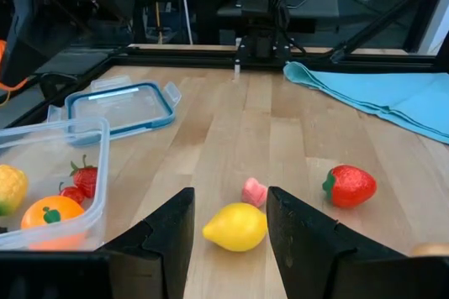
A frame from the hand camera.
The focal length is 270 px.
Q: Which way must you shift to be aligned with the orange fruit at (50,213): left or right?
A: Going by the photo, left.
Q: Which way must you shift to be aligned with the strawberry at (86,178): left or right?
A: Going by the photo, left.
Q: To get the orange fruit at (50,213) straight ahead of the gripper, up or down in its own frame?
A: Move the gripper down.
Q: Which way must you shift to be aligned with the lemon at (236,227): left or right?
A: Going by the photo, right.
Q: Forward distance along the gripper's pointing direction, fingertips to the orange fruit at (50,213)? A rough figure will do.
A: The orange fruit at (50,213): 10cm.
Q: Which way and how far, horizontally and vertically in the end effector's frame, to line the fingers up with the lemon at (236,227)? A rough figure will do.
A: Shift 1cm right and 8cm down.
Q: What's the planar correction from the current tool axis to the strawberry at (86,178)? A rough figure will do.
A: Move 15cm left and 7cm down.
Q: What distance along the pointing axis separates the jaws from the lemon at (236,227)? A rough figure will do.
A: Approx. 10cm.
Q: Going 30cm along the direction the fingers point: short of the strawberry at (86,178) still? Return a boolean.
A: false
